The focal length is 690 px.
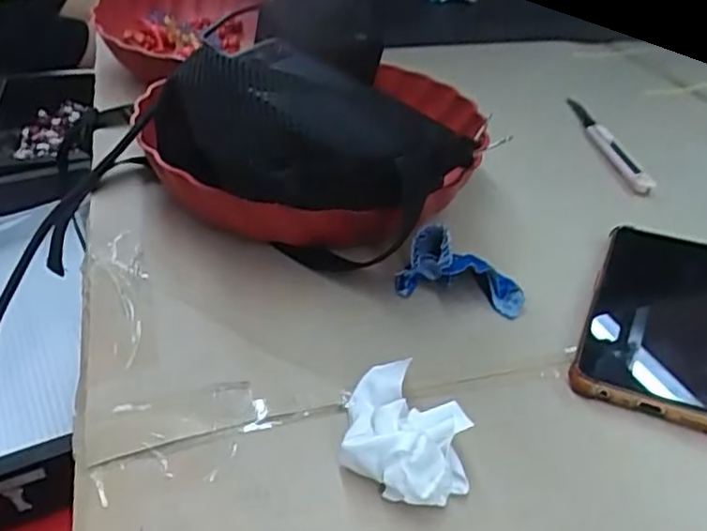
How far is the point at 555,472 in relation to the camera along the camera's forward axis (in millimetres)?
304

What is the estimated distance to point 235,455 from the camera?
30.5 centimetres

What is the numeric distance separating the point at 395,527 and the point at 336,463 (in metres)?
0.037

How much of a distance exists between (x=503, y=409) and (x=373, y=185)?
133 millimetres

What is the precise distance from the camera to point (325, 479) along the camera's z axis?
0.292 meters

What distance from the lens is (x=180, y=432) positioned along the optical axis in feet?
1.037

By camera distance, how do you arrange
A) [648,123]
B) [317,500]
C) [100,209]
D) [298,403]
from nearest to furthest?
1. [317,500]
2. [298,403]
3. [100,209]
4. [648,123]

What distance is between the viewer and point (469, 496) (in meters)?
0.289

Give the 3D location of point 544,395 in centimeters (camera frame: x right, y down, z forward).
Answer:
(9.5, 6.4, 34.1)

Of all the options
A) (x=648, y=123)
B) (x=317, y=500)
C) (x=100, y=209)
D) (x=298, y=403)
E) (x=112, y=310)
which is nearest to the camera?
(x=317, y=500)

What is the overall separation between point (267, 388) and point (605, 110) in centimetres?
48.6

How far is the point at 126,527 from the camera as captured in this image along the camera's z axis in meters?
0.279

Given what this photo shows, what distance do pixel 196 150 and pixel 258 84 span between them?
0.058 metres

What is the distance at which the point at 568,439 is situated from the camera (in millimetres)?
320

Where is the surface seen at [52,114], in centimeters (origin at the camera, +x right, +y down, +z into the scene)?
(-45.9, -23.0, 105.2)

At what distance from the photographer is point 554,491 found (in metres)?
0.295

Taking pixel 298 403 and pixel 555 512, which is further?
pixel 298 403

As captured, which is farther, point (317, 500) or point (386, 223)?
point (386, 223)

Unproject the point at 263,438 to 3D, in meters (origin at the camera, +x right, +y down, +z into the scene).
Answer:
(-0.041, 0.078, 0.312)

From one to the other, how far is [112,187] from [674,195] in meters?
0.528

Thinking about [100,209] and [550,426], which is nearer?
[550,426]

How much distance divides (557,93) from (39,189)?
1.945ft

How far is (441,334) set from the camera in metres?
0.374
